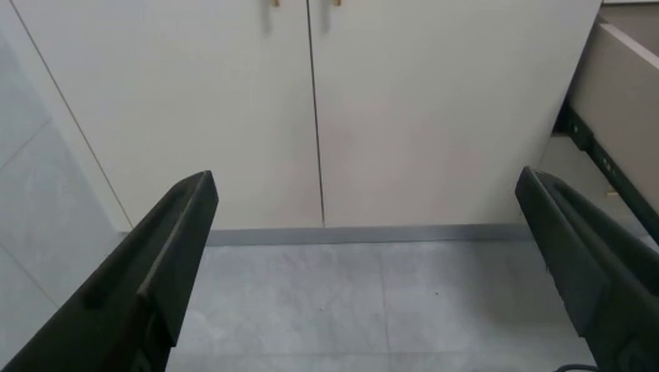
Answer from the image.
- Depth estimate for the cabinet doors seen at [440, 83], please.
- approx. 66.4 cm
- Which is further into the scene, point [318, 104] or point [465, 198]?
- point [465, 198]
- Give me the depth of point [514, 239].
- approx. 98.8 cm
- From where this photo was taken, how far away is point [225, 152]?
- approx. 75.9 cm
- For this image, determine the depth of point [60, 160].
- approx. 72.3 cm
